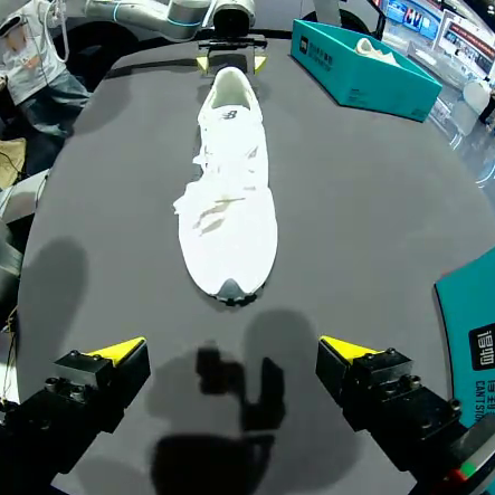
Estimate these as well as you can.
[request] which is deeper the teal shoebox or the shoe @ 226,207
[reply] The teal shoebox.
